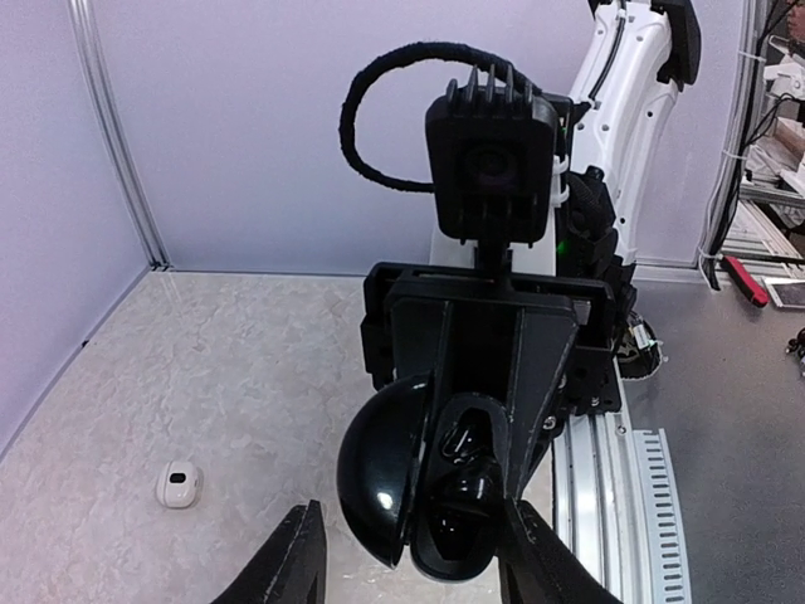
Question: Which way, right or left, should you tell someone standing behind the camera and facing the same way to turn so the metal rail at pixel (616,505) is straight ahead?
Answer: right

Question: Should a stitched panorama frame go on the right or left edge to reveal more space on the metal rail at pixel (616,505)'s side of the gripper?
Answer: right

